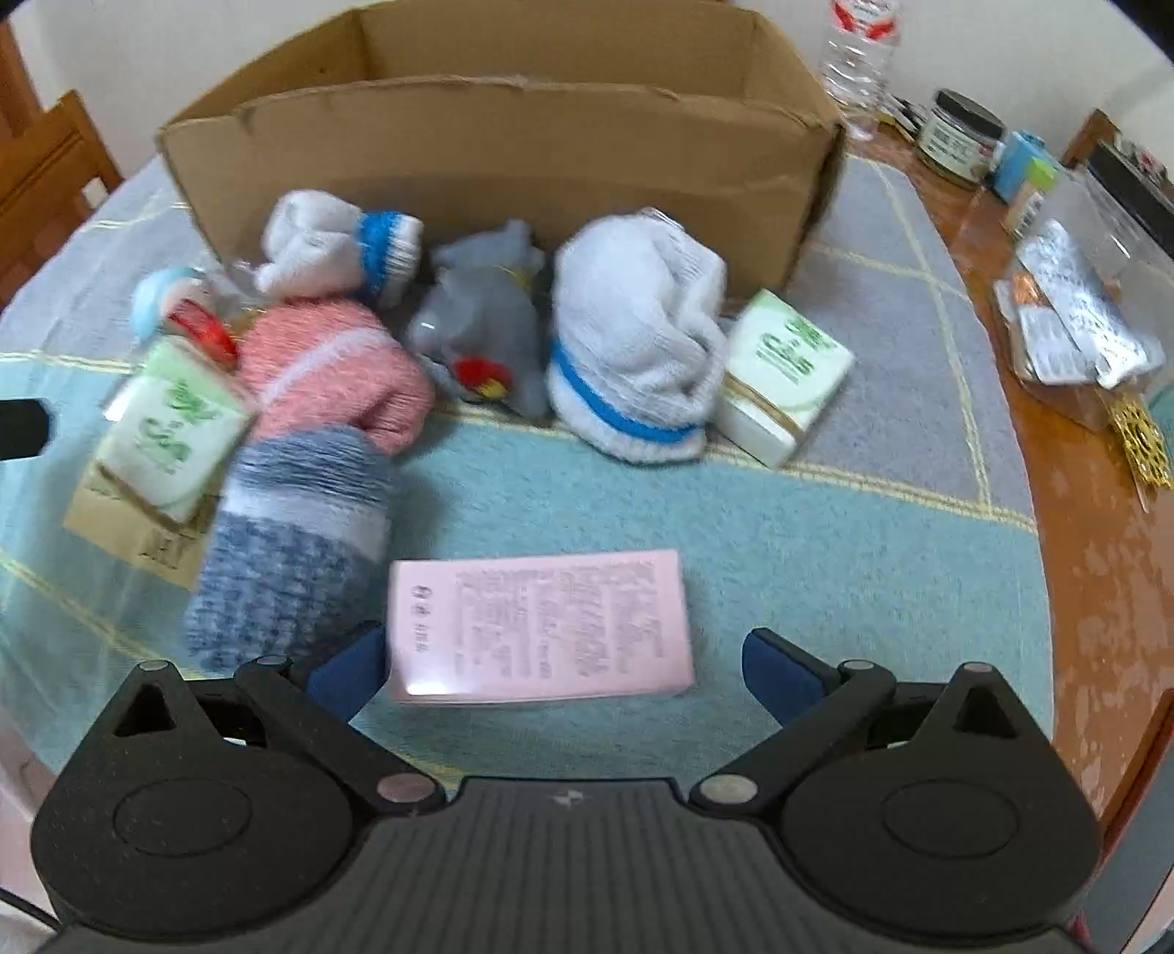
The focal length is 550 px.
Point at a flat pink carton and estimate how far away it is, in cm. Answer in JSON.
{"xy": [540, 628], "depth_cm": 11.8}
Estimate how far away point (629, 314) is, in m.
0.15
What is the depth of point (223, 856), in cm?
3.8
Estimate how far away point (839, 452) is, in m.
0.20
